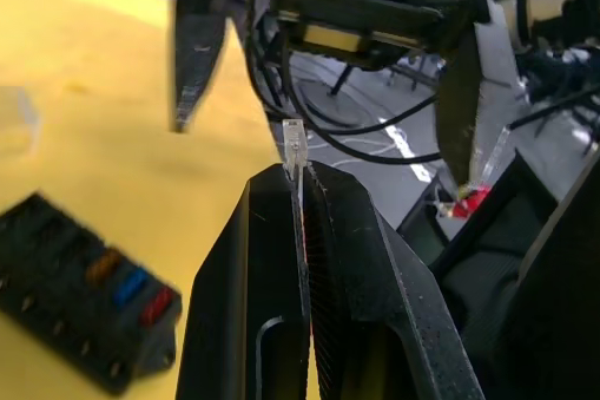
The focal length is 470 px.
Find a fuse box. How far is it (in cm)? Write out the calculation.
Location: (68, 290)
Edge pixels: (41, 341), (113, 247)
Apparent size = √((113 − 41)² + (341 − 247)²) = 118 px
Real size ≈ 4.6 cm
Distance from the camera = focal length × real size / apparent size = 470 × 4.6 / 118 = 18.3 cm
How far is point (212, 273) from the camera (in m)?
0.065
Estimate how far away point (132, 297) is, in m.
0.187
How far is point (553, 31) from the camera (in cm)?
26.4
